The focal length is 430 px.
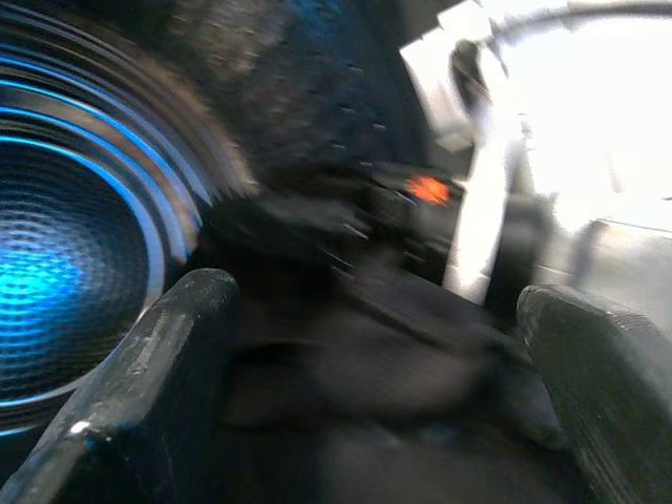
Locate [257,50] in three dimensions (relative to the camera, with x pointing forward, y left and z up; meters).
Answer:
(0.502, 0.100, 0.238)

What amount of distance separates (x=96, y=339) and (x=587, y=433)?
0.62 m

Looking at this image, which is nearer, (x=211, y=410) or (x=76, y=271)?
(x=211, y=410)

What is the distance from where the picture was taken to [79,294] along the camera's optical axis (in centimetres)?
56.1

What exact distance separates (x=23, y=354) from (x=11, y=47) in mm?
366

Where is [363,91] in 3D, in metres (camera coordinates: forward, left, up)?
(0.451, -0.023, 0.170)

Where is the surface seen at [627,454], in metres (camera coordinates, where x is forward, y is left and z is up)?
(0.064, -0.043, -0.031)

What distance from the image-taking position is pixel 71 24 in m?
0.50

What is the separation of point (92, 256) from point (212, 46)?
322 millimetres

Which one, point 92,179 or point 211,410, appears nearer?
point 211,410

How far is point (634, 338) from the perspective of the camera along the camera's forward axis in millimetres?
68

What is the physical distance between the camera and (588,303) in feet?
0.25

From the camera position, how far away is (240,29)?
497mm

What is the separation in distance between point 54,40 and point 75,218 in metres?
0.22

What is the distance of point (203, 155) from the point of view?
0.60 m

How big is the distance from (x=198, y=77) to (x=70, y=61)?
0.15 meters

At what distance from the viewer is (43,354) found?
0.53m

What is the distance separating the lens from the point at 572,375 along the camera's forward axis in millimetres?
79

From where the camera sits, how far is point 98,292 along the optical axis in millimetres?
574

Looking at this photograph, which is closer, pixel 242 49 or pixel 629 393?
pixel 629 393

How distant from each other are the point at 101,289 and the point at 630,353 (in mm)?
634
